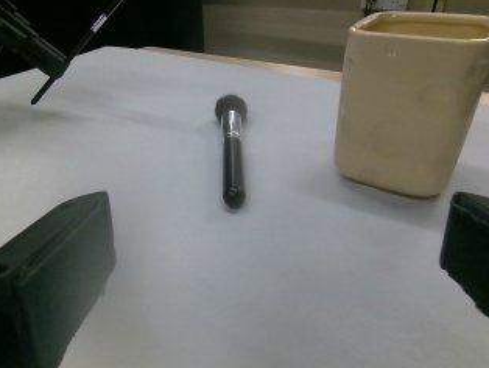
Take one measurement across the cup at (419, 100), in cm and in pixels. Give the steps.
Physical size ≈ 7.9 cm
Opposite edges: (342, 88), (475, 110)
Apparent size = sqrt((475 - 342)^2 + (110 - 88)^2) = 135 px
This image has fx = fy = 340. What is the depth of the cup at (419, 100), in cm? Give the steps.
Distance from the camera = focal length * physical size / apparent size = 340 * 7.9 / 135 = 19.9 cm
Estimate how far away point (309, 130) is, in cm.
33.6
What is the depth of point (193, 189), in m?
0.265
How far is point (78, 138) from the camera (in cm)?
34.7
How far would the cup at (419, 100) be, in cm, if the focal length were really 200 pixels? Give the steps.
Distance from the camera = focal length * physical size / apparent size = 200 * 7.9 / 135 = 11.7 cm
